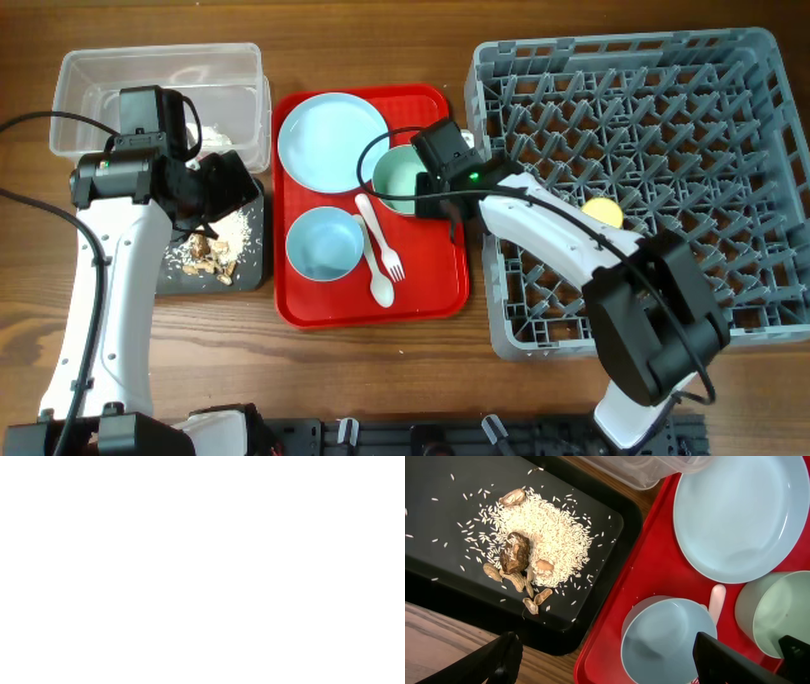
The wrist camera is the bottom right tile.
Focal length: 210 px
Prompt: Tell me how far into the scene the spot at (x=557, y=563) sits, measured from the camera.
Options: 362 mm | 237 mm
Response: 237 mm

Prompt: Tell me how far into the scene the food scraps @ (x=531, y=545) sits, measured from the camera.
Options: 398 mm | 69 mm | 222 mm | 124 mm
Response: 222 mm

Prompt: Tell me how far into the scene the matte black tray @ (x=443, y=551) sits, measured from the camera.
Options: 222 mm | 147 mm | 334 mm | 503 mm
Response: 222 mm

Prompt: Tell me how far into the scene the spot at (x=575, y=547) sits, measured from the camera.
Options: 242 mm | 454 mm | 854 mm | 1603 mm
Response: 242 mm

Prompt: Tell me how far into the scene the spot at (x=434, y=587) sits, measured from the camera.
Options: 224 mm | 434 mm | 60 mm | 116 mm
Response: 224 mm

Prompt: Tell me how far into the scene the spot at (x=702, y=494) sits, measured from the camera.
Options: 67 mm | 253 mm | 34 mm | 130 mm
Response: 253 mm

